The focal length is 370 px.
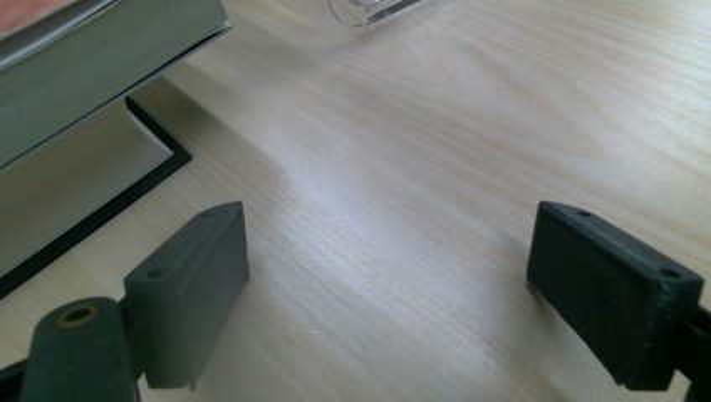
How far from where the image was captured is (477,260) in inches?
4.08

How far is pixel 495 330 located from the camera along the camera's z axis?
9.5 cm

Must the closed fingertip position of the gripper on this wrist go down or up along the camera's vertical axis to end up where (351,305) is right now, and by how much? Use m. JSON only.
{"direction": "down", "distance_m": 0.022}

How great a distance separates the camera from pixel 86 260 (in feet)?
0.344

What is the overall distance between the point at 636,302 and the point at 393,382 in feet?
0.179

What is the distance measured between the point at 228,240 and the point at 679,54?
182 millimetres

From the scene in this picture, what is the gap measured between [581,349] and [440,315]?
36 millimetres

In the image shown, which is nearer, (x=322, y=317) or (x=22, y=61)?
(x=22, y=61)

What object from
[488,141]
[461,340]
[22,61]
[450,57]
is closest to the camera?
[22,61]

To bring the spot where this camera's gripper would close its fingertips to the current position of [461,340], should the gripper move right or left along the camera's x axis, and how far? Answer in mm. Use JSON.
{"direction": "right", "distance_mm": 19}

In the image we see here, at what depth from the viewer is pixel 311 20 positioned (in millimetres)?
156

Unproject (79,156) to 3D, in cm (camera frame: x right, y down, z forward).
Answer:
(-7.4, -1.2, 9.8)

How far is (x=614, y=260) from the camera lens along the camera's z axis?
0.066m

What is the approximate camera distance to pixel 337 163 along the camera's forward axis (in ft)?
0.395

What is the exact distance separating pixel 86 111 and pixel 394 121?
89mm

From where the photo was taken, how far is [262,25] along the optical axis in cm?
15.5

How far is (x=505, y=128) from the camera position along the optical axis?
12.7 centimetres

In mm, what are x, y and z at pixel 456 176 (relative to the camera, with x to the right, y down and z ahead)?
(33, -8, 117)

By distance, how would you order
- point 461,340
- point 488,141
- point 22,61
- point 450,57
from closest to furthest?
point 22,61 → point 461,340 → point 488,141 → point 450,57

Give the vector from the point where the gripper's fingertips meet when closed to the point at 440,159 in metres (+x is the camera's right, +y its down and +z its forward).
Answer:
(0.019, -0.020, 0.008)

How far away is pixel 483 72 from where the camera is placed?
140 millimetres

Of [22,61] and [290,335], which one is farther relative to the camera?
[290,335]

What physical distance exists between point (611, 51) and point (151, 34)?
164 millimetres

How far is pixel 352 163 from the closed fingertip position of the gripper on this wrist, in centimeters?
2.3

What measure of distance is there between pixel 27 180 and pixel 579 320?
0.134 metres

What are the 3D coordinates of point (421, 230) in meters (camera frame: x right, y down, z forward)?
(0.020, 0.009, 0.108)
